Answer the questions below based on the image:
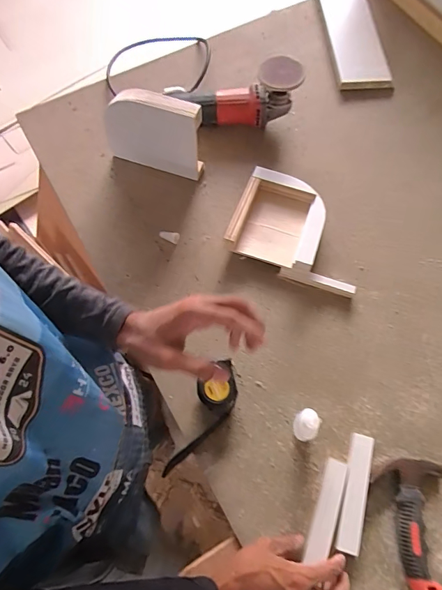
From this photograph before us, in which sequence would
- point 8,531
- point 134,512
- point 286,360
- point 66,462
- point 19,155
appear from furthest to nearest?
point 19,155 > point 286,360 > point 134,512 > point 66,462 > point 8,531

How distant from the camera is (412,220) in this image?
73.1 cm

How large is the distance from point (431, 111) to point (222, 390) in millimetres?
671

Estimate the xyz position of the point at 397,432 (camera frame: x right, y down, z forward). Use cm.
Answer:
(25.8, 20.1, 58.9)

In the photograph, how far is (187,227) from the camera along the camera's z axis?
0.727m

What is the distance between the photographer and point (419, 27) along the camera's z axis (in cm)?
94.0

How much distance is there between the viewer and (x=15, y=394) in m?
0.342

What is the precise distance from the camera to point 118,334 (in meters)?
0.443

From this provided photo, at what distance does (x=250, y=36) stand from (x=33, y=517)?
3.275ft

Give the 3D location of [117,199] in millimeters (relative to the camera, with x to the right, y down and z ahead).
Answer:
(-194, -180, 759)

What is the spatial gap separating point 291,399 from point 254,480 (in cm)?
12.6

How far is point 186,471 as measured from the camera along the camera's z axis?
126.6 centimetres

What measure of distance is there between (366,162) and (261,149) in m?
0.204

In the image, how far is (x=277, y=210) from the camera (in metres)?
0.728

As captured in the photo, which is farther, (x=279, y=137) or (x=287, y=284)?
(x=279, y=137)

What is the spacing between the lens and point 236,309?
434 mm

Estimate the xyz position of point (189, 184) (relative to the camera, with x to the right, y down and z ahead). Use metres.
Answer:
(-0.059, -0.209, 0.765)

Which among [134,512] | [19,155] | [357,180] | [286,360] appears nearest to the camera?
[134,512]

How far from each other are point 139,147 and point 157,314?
1.354 feet

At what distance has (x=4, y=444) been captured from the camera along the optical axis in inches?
12.20

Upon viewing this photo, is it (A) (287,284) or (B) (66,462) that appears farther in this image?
(A) (287,284)

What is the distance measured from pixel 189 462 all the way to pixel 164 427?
137 mm

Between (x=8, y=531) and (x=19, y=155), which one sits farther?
(x=19, y=155)
